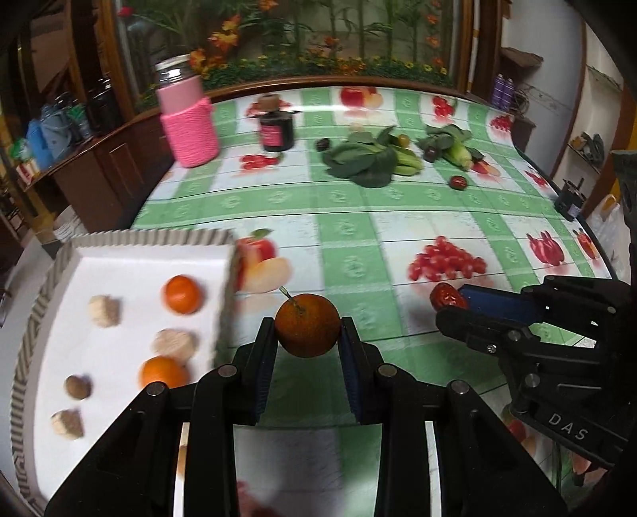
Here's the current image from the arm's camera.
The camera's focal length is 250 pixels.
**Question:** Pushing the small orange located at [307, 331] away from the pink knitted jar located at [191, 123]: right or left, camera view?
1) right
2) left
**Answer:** 1)

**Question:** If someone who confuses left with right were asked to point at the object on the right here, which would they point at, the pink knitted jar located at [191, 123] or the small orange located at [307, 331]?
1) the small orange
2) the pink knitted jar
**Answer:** 2)

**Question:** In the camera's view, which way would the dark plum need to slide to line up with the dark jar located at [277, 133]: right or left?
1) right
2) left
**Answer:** 2)

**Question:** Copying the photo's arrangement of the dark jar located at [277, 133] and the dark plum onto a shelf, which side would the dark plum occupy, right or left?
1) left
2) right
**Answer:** 2)

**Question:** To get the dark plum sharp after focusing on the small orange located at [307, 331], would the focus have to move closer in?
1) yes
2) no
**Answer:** 2)

